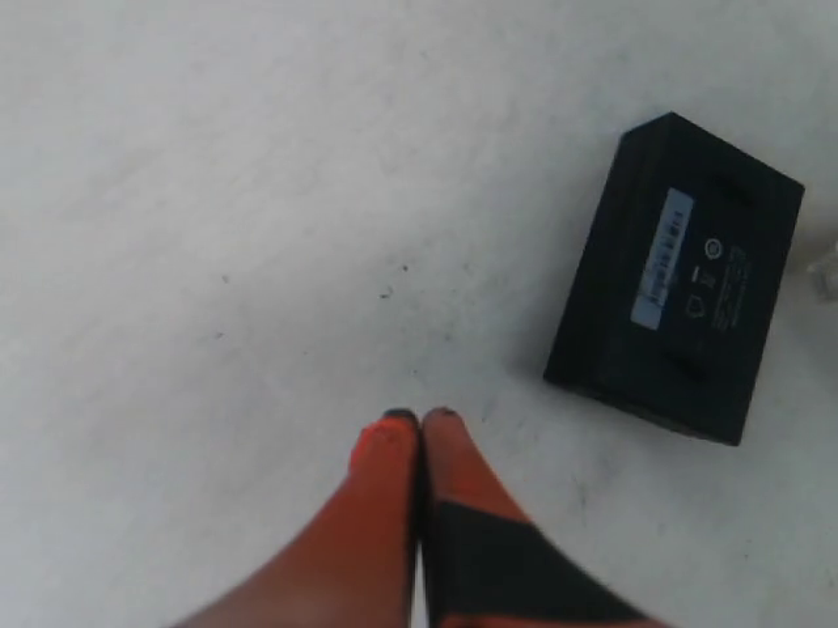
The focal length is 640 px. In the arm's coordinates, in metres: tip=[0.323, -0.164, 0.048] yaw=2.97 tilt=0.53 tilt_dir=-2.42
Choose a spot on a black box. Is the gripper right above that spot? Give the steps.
Black box: at (673, 297)
Going straight down, the gripper lands at: (358, 417)
Error right in the image: about 0.080 m
Error up in the image: about 0.032 m
Image right, in the arm's axes = (cos(yaw), sin(yaw)) = (cos(2.97), sin(2.97)) = (-0.985, 0.171)
Image up, in the arm's axes = (-sin(yaw), cos(yaw)) = (-0.171, -0.985)
Move = error right * image right + error up * image up = 0.080 * (-0.985, 0.171) + 0.032 * (-0.171, -0.985) = (-0.084, -0.018) m
Target = tip + move = (0.323, -0.164) + (-0.084, -0.018) = (0.239, -0.182) m
Length of the move = sqrt((-0.084)^2 + (-0.018)^2) = 0.086 m
Lined up (within 0.02 m)? 0.086 >= 0.02, so no
